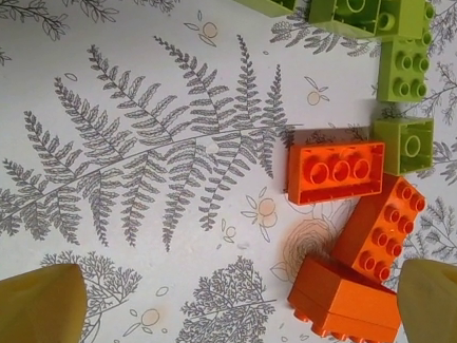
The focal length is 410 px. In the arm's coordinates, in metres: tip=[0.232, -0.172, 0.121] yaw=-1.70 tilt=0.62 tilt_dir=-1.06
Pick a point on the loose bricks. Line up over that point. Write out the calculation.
Loose bricks: pixel (307, 173)
Spot straight below the gripper: (122, 185)
Offset right in the image ≈ 0.097 m
Offset up in the image ≈ -0.003 m
Image right, in the arm's axes = (cos(yaw), sin(yaw)) = (cos(-1.70), sin(-1.70)) = (-0.129, -0.992)
Image up, in the arm's axes = (-sin(yaw), cos(yaw)) = (0.992, -0.129)
Move = offset right × image right + offset up × image up = 0.097 × (-0.129, -0.992) + (-0.003) × (0.992, -0.129) = (-0.015, -0.096) m
Goal = tip + move = (0.232, -0.172) + (-0.015, -0.096) = (0.217, -0.268) m
Length of the move = √((-0.015)² + (-0.096)²) = 0.097 m
Lined up to begin with (within 0.02 m)? 0.097 ≥ 0.02, so no
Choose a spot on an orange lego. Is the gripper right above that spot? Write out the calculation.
Orange lego: pixel (345, 301)
Spot straight below the gripper: (122, 185)
Offset right in the image ≈ 0.110 m
Offset up in the image ≈ -0.072 m
Image right, in the arm's axes = (cos(yaw), sin(yaw)) = (cos(-1.70), sin(-1.70)) = (-0.129, -0.992)
Image up, in the arm's axes = (-sin(yaw), cos(yaw)) = (0.992, -0.129)
Move = offset right × image right + offset up × image up = 0.110 × (-0.129, -0.992) + (-0.072) × (0.992, -0.129) = (-0.086, -0.100) m
Goal = tip + move = (0.232, -0.172) + (-0.086, -0.100) = (0.146, -0.272) m
Length of the move = √((-0.086)² + (-0.100)²) = 0.132 m
Lined up (within 0.02 m)? 0.132 ≥ 0.02, so no
